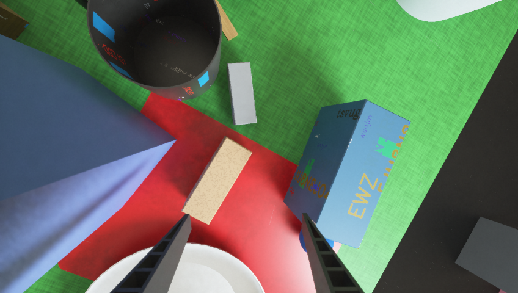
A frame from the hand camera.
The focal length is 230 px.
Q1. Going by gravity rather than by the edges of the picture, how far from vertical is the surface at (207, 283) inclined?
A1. Roughly 90 degrees

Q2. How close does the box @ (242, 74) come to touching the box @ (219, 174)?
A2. Roughly 1.4 cm

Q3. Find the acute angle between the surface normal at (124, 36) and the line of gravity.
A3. Roughly 89 degrees

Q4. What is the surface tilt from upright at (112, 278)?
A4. Roughly 59 degrees

